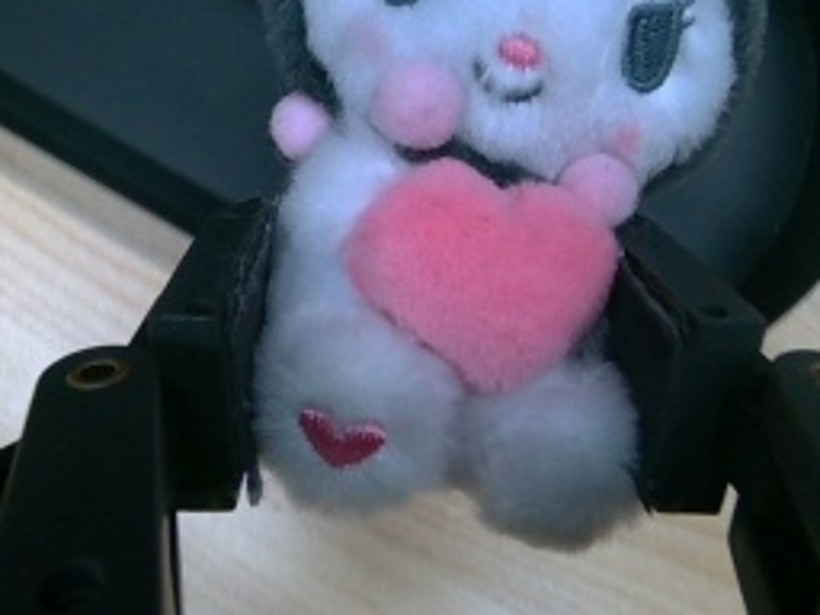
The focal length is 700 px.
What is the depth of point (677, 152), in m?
0.079
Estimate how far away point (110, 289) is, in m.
0.186
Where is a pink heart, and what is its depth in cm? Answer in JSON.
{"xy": [485, 261], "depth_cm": 7.2}
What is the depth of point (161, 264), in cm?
18.6
